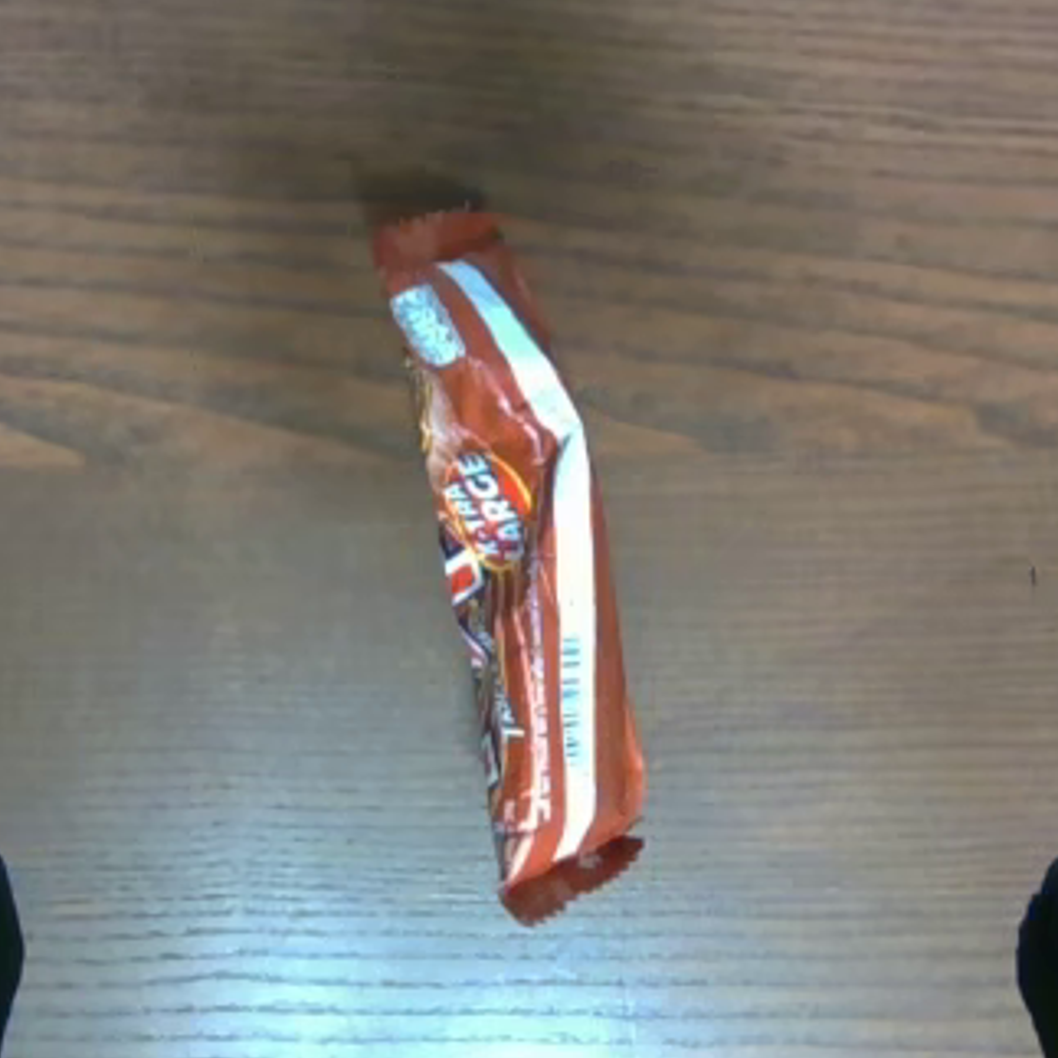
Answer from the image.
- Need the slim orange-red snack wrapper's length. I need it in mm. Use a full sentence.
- From one end to the other, the slim orange-red snack wrapper is roughly 168 mm.
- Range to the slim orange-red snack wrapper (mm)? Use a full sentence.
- The slim orange-red snack wrapper has a depth from the camera of 256 mm.
